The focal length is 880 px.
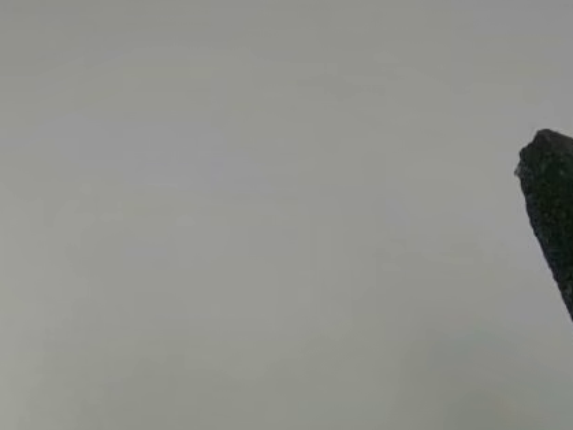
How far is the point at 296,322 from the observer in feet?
0.907

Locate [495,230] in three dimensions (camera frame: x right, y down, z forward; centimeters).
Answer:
(6.7, 0.5, 31.1)

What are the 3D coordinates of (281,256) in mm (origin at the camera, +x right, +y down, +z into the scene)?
(-3, 14, 295)

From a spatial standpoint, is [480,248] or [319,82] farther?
[319,82]

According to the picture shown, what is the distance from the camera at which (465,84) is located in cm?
37.2

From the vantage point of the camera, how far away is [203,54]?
0.379m

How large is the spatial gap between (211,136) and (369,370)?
117 millimetres

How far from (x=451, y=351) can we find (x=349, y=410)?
0.038 meters

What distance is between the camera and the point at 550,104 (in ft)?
1.191

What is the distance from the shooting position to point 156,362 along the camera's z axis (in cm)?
26.1

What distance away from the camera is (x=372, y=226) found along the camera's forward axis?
30.9 centimetres

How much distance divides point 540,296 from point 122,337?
0.129 m

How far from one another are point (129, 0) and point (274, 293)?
19.2cm

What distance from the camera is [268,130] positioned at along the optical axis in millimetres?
343

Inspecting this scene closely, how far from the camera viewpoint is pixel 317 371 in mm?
263

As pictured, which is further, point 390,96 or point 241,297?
point 390,96

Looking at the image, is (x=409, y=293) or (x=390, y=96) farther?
(x=390, y=96)

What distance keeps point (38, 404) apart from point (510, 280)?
0.151 meters

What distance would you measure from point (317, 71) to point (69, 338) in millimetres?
164

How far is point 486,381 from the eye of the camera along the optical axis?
0.872 ft

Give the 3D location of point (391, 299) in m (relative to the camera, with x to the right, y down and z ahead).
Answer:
(0.031, 0.026, 0.286)
